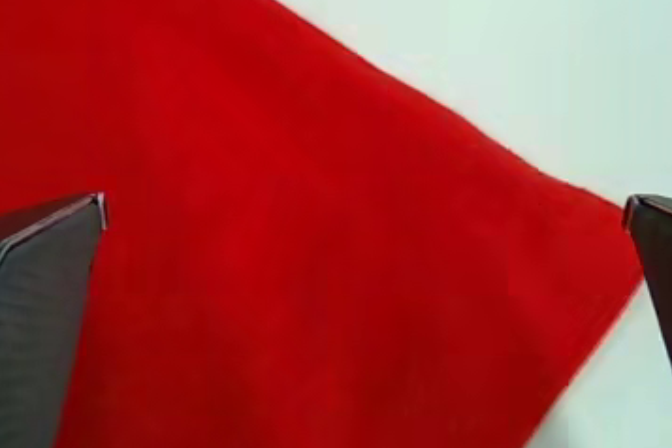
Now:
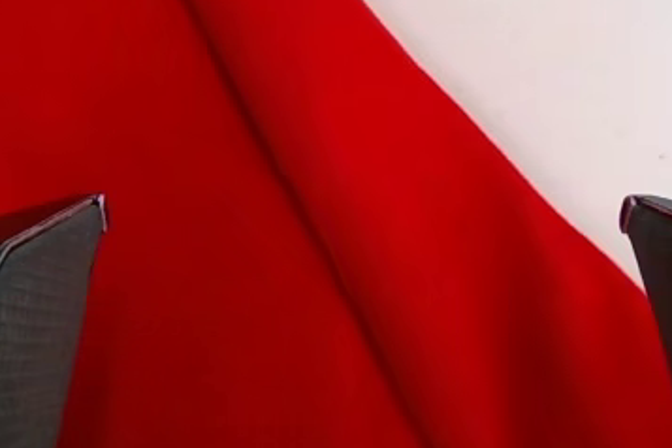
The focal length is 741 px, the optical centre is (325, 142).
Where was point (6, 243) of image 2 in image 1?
on the gripper
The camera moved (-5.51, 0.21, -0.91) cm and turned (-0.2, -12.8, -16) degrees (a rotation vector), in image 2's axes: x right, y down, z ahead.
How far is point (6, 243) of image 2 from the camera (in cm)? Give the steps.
Match in image 1: it moves with the camera, so can't triangulate
Depth by eye ≈ 7.3 cm
